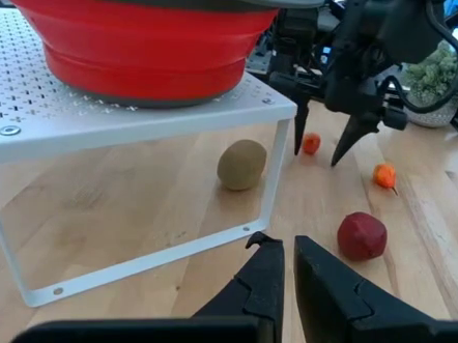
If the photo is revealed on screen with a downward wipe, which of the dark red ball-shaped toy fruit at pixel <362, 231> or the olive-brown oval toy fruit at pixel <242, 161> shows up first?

the olive-brown oval toy fruit

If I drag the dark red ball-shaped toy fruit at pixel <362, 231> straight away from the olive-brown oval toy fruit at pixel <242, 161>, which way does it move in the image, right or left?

right

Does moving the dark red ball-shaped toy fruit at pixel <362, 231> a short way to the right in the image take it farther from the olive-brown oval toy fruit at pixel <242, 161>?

yes

